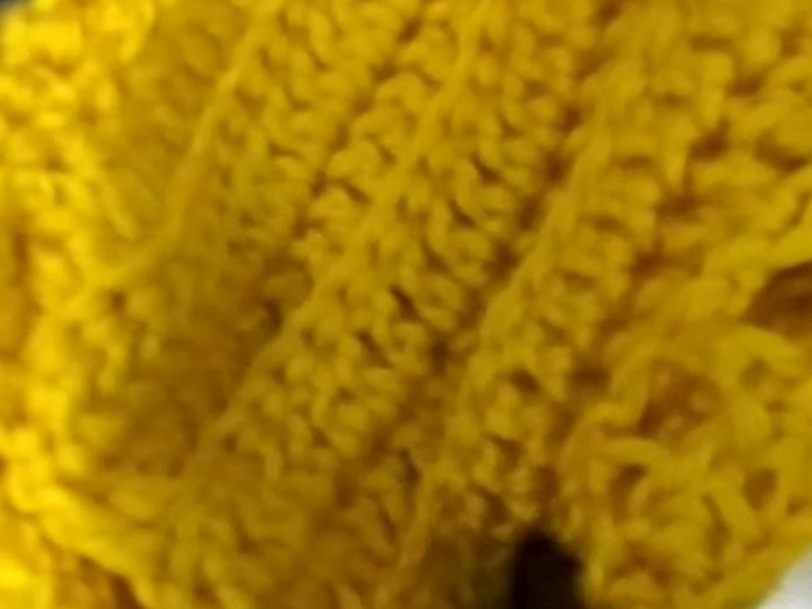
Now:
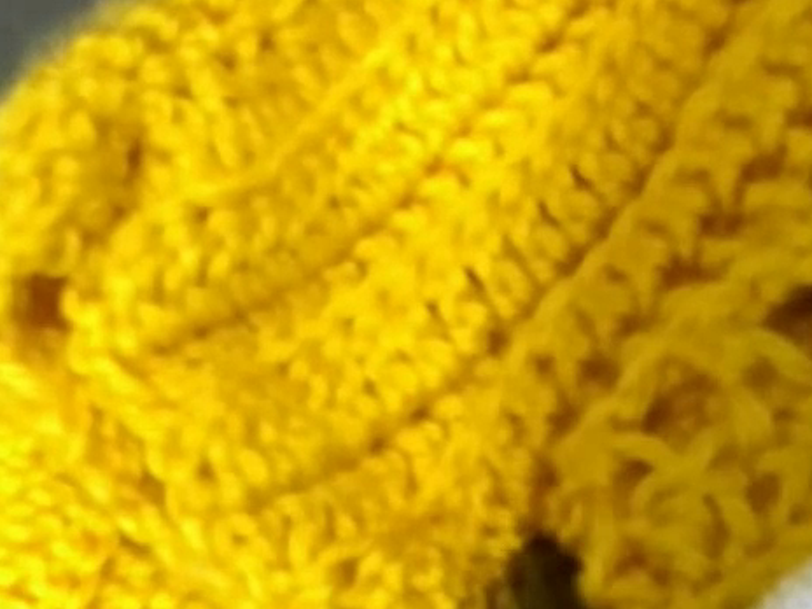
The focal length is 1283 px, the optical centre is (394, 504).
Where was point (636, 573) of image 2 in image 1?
moved
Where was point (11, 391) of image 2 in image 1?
moved
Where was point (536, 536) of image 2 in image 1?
moved
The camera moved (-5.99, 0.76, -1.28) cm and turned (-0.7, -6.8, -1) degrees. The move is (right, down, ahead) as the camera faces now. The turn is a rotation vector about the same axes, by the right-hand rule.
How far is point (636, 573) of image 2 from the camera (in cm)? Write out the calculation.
Match in image 1: it moved, so can't triangulate
Estimated depth: about 13.9 cm
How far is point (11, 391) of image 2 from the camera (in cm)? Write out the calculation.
Match in image 1: it moved, so can't triangulate
Estimated depth: about 16.0 cm
